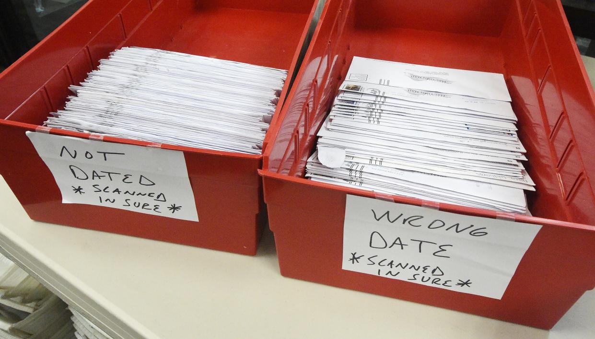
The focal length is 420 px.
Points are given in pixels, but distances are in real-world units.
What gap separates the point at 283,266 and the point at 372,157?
25 cm

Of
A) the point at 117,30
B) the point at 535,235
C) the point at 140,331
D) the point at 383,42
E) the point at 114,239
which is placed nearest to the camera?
the point at 535,235

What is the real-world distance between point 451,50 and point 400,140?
0.49 meters

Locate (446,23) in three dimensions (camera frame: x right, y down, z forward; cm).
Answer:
(42, -41, 117)

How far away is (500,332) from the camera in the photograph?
59cm

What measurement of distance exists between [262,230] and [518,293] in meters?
0.39

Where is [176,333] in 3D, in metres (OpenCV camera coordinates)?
(-0.17, 0.23, 0.59)

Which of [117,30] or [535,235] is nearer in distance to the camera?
[535,235]

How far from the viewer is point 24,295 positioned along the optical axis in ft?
3.50

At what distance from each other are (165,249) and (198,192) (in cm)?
16

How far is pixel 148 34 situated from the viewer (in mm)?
999

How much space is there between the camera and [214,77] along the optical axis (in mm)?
765

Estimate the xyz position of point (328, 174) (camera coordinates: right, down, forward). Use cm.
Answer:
(5, 1, 70)

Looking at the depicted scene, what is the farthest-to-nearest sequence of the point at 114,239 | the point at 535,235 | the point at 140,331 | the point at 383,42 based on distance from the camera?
the point at 383,42
the point at 114,239
the point at 140,331
the point at 535,235

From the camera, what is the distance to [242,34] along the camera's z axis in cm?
112

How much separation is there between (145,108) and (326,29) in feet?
1.21

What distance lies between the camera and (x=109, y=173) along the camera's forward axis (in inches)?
24.1

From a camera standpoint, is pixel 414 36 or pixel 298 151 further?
pixel 414 36

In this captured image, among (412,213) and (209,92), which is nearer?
(412,213)

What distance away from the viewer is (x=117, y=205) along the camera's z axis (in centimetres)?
66

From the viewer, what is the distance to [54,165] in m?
0.63

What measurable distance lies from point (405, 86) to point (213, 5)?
25.7 inches

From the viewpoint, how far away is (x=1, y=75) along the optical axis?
0.63 meters
